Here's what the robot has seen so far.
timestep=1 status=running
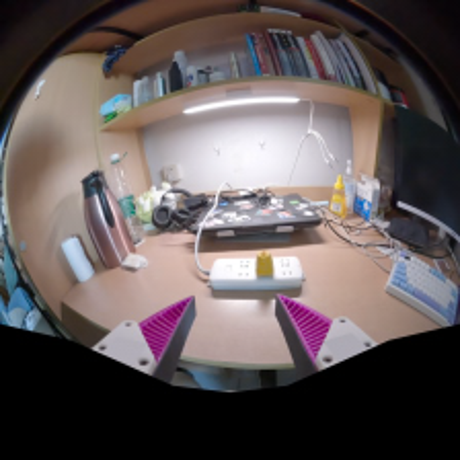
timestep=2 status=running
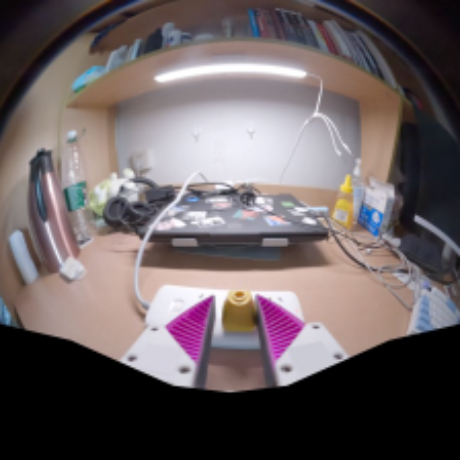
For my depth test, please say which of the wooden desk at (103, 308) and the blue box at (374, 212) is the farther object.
the blue box
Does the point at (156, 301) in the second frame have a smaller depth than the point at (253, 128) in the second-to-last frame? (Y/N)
Y
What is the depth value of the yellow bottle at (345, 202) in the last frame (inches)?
15.7 in
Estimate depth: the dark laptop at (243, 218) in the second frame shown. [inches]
13.7 in
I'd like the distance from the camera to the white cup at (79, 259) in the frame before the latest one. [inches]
14.7 in
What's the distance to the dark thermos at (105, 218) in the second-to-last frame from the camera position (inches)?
14.8 in
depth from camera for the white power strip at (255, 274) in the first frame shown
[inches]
13.1 in
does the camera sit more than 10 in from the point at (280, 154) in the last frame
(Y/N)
Y
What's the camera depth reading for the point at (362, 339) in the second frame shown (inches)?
5.8 in
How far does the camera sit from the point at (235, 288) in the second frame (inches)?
10.4 in
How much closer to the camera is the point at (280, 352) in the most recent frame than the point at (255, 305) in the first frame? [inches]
8.8 in
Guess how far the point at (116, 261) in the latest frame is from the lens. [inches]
12.3 in
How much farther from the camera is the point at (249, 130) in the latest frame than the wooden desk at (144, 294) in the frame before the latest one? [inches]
11.1 in
